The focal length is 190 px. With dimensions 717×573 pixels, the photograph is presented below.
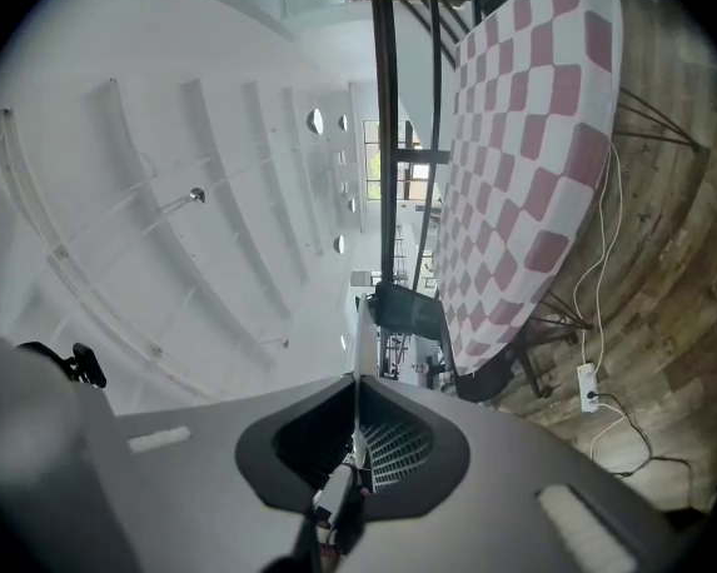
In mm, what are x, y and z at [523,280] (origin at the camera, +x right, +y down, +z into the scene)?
(344, -12, 322)

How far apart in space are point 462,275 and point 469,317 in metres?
0.158

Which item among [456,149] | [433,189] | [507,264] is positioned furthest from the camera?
[433,189]

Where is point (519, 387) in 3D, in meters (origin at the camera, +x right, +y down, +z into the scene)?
(1.222, 0.765, 1.078)

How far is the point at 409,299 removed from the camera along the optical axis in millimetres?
1107

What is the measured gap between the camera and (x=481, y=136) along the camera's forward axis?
40.8 cm

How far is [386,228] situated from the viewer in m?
1.035

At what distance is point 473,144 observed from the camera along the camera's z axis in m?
0.463

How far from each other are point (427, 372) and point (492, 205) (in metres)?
1.202

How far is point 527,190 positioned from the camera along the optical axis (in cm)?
27.5

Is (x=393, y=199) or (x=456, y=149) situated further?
(x=393, y=199)

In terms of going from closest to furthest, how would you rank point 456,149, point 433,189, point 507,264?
point 507,264
point 456,149
point 433,189

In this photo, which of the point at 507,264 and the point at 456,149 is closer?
the point at 507,264

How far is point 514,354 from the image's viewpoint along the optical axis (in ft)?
3.379

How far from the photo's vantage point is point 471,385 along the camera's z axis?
0.963 meters

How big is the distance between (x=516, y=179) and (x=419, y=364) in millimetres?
1288

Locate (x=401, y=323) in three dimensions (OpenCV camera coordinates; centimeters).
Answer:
(31.0, 27.0, 135.3)

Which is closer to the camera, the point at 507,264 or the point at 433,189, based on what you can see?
the point at 507,264

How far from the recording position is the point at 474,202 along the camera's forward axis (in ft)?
1.688

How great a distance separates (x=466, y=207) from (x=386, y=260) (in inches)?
25.53

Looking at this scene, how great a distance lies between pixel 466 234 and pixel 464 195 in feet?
0.461

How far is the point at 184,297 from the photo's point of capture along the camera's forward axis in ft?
7.441

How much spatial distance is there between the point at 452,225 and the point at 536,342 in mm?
954
